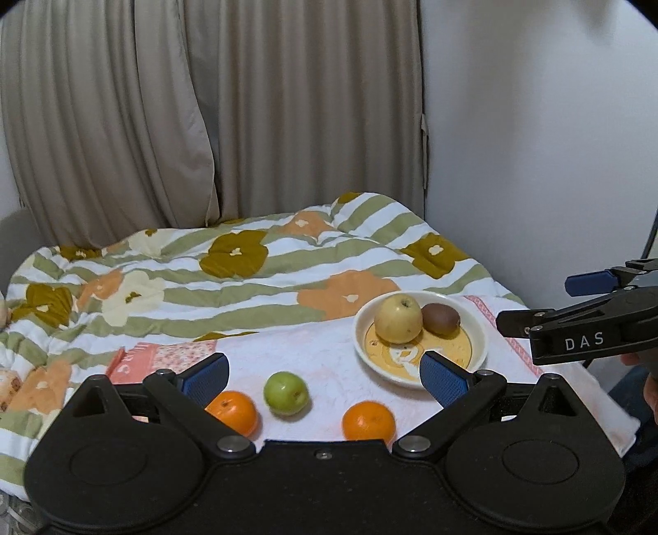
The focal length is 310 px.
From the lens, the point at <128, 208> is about 121.3 cm away.
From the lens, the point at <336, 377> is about 40.0 cm away.
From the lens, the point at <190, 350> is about 45.3 cm away.
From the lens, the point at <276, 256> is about 98.8 cm away.
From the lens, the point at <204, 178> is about 114.4 cm away.
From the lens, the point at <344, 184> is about 146.9 cm away.
